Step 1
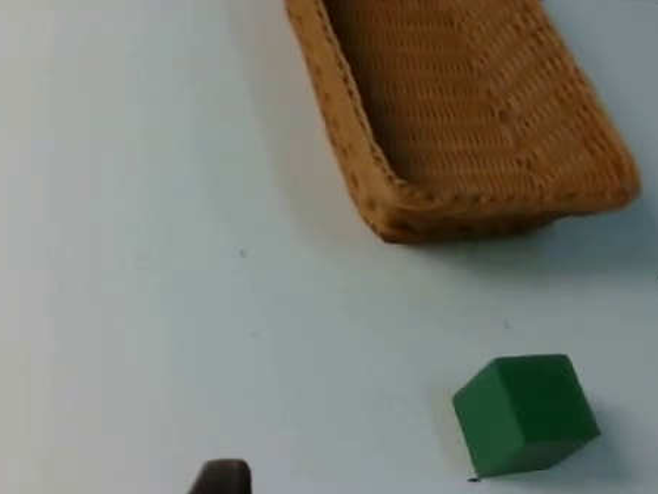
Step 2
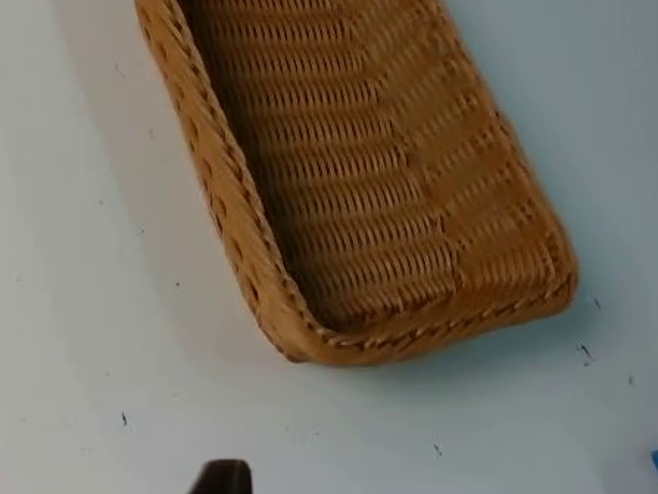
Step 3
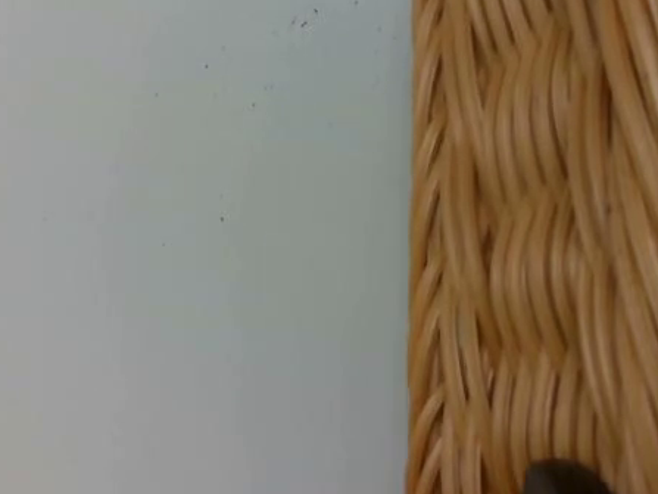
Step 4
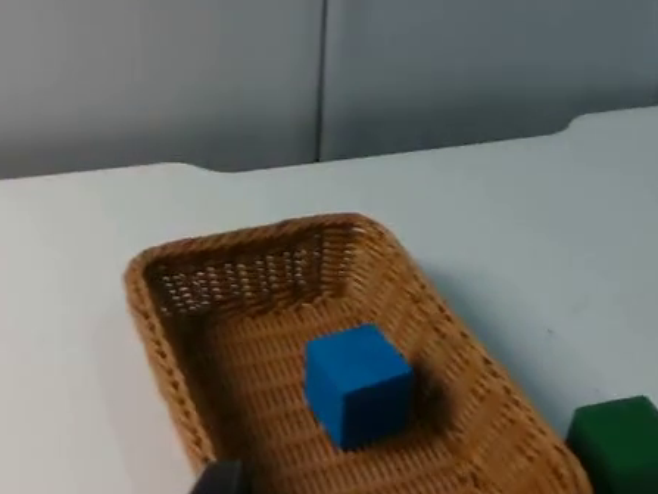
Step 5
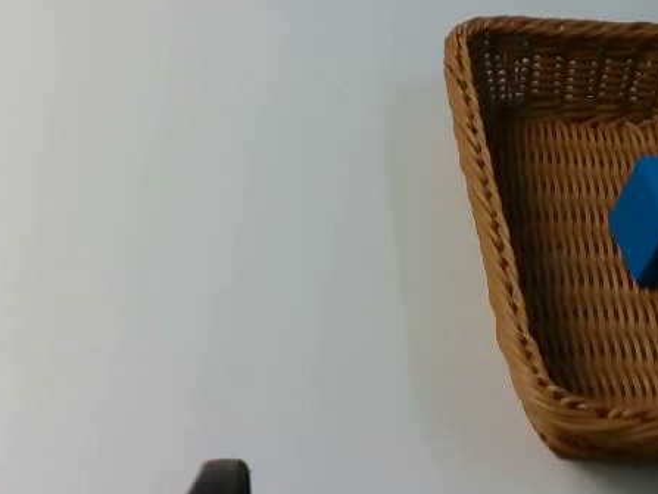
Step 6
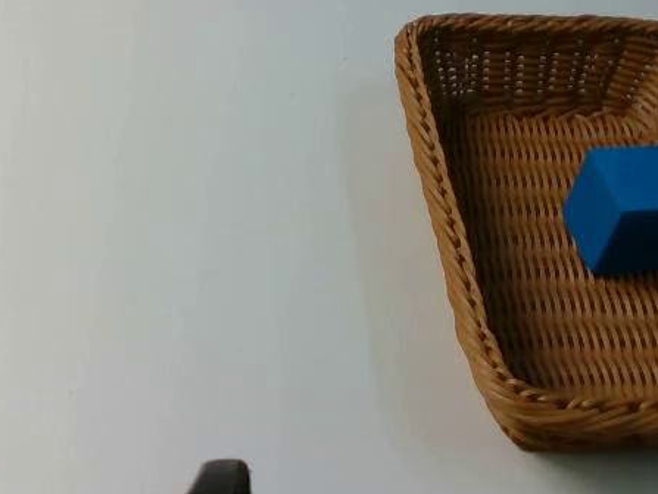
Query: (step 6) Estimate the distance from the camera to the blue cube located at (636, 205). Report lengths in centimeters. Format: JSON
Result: {"answer_cm": 48.2}
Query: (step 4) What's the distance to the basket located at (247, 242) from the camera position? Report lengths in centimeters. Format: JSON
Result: {"answer_cm": 64.8}
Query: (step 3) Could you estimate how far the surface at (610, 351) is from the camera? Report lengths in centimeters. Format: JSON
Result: {"answer_cm": 11.4}
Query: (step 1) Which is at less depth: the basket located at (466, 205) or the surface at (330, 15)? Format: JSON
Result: {"answer": "basket located at (466, 205)"}
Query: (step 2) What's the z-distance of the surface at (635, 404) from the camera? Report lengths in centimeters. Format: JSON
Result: {"answer_cm": 58.4}
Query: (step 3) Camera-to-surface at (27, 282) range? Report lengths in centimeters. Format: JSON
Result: {"answer_cm": 22.6}
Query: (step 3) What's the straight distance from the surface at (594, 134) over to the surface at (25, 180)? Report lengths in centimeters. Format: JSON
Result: {"answer_cm": 15.5}
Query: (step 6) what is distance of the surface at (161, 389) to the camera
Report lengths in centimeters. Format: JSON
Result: {"answer_cm": 45.2}
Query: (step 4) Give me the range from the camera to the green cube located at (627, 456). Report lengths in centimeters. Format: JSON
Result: {"answer_cm": 52.7}
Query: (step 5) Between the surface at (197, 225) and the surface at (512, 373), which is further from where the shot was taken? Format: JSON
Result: {"answer": "surface at (197, 225)"}
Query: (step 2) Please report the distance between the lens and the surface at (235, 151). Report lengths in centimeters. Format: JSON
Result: {"answer_cm": 42.9}
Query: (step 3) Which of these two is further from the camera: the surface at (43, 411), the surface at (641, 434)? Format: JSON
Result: {"answer": "surface at (43, 411)"}
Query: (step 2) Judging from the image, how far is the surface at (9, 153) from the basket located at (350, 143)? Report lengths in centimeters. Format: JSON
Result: {"answer_cm": 20.4}
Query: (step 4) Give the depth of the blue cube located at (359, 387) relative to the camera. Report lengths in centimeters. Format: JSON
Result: {"answer_cm": 53.7}
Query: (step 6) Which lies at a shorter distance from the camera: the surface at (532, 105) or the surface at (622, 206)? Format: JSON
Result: {"answer": "surface at (622, 206)"}
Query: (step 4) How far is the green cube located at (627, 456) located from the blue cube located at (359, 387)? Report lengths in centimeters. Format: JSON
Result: {"answer_cm": 15.7}
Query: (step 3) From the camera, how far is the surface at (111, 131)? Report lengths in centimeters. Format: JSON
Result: {"answer_cm": 24.4}
